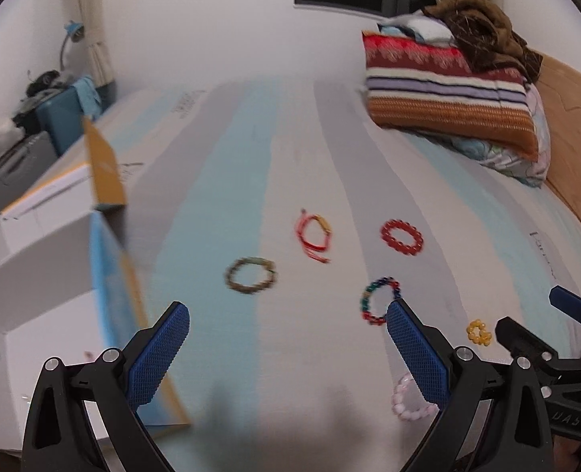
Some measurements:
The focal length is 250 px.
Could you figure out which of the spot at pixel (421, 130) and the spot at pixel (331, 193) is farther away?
spot at pixel (421, 130)
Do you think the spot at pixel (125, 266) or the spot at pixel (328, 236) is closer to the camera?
spot at pixel (125, 266)
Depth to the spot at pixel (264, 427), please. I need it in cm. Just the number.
18.6
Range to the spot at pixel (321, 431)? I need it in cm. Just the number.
18.4
